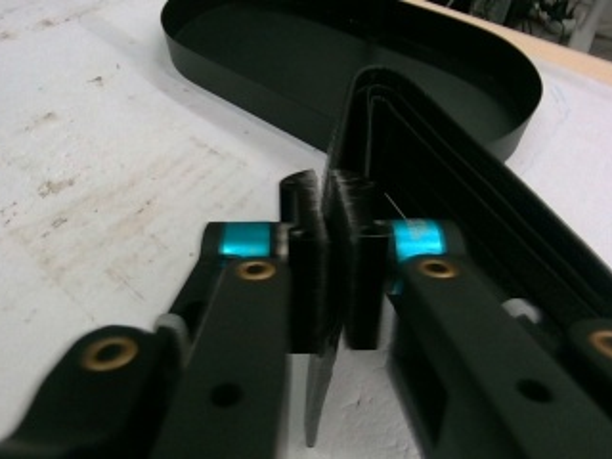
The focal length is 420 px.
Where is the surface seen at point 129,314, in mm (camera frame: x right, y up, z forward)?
(-86, -41, 197)

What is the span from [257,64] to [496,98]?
181 mm

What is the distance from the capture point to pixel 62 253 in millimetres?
219

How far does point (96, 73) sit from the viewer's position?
1.063ft

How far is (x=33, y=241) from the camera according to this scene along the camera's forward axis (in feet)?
0.731

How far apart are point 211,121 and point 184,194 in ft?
0.226

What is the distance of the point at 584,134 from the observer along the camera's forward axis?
28.3cm

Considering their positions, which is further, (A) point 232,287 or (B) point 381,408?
(B) point 381,408

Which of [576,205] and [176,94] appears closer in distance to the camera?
[576,205]

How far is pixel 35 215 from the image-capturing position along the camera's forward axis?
23.4 cm

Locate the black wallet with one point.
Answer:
(458, 205)

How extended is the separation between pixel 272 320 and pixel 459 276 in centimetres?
3.4

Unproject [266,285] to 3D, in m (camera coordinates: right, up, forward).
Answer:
(-0.007, -0.010, 0.072)

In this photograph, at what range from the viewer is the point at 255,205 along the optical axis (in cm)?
24.1

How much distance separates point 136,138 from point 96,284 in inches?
4.45

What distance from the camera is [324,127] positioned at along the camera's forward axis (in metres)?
0.253

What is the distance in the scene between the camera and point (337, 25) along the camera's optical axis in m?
0.363

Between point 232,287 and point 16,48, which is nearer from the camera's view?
point 232,287
